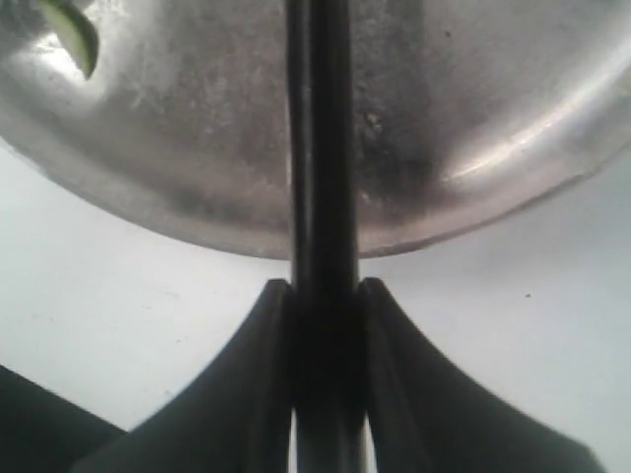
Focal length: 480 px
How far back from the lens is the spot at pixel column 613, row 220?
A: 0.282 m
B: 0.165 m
B: 0.165 m
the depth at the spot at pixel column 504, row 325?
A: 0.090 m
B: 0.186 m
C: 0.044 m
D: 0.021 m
B: 0.186 m
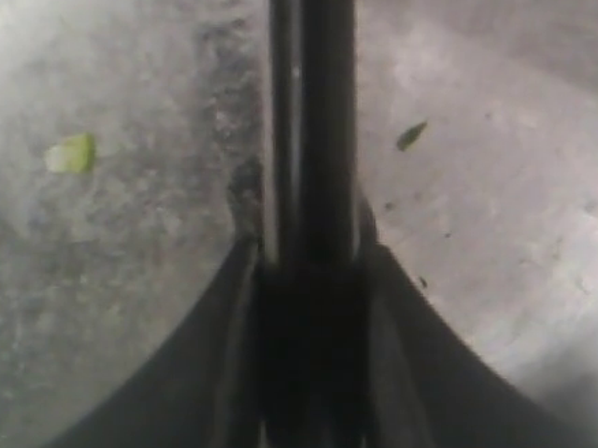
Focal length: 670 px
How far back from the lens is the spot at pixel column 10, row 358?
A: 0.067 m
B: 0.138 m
B: 0.138 m
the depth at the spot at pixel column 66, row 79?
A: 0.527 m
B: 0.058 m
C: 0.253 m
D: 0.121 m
D: 0.121 m
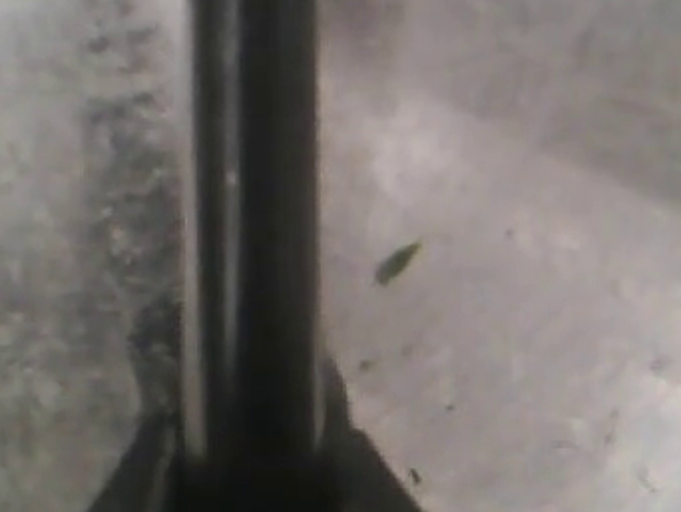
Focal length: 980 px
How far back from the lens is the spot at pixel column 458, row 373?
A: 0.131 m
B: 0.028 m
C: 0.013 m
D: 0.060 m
A: 0.131 m
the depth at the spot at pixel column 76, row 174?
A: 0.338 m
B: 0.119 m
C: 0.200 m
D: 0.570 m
B: 0.119 m
